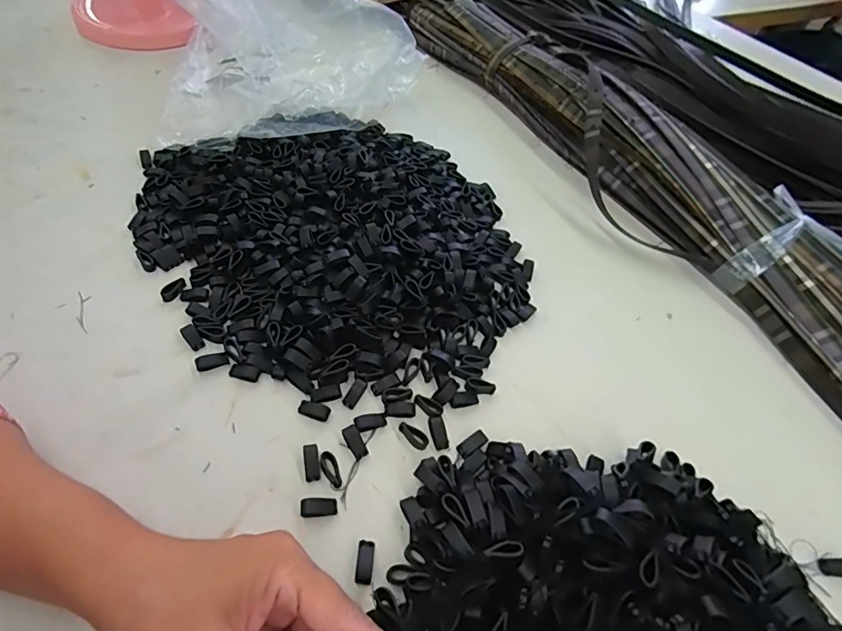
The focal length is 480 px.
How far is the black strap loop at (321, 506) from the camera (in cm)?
31.0
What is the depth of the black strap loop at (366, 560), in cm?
29.3
